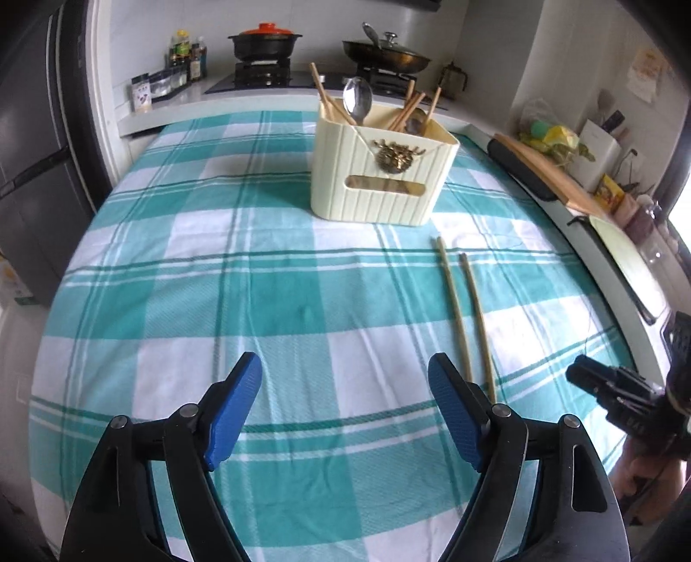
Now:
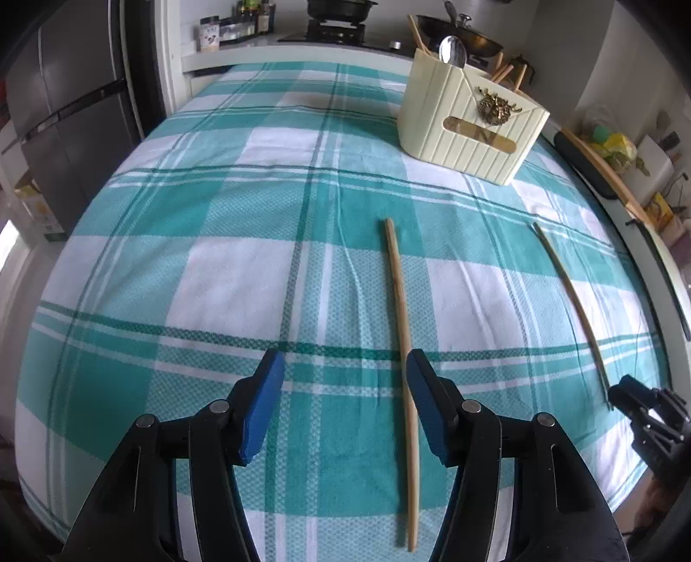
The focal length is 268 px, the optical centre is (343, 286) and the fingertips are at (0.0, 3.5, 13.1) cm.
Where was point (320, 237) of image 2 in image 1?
[234, 330]
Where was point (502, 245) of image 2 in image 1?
[411, 298]
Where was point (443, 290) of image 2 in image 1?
[343, 362]
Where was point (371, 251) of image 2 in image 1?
[277, 336]
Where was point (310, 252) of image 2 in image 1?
[226, 346]
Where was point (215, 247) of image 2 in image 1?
[155, 349]
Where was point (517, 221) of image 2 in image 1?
[432, 264]
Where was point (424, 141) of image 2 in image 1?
[329, 203]
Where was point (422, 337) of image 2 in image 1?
[324, 409]
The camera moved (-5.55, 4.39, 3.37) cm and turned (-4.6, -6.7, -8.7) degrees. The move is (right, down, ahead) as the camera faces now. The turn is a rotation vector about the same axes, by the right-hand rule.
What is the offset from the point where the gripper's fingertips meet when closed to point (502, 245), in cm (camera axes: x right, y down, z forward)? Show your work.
Match in image 1: (411, 298)
Lens distortion: too large to triangulate
Depth by eye ≈ 22.5 cm
Right of the camera ≈ 15.5 cm
Down from the camera ≈ -4.0 cm
From the fingertips = (right, down, depth) - fingertips = (15.5, -4.0, 22.5) - (0.0, 3.5, 13.1) = (15.5, -7.5, 9.4) cm
Between the fingers? no
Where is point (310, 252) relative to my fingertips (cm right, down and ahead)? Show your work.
Match in image 1: (226, 346)
Lens distortion: too large to triangulate
Depth by eye ≈ 18.6 cm
Right of the camera = (x - centre x) · depth / focal length = (310 - 343) · 18.6 / 268 = -2.3 cm
Down from the camera = (y - centre y) · depth / focal length = (252 - 286) · 18.6 / 268 = -2.4 cm
From the fingertips = (right, down, depth) - fingertips = (-2.3, -2.4, 18.6) - (0.0, 3.5, 13.1) = (-2.3, -5.9, 5.5) cm
Between the fingers? no
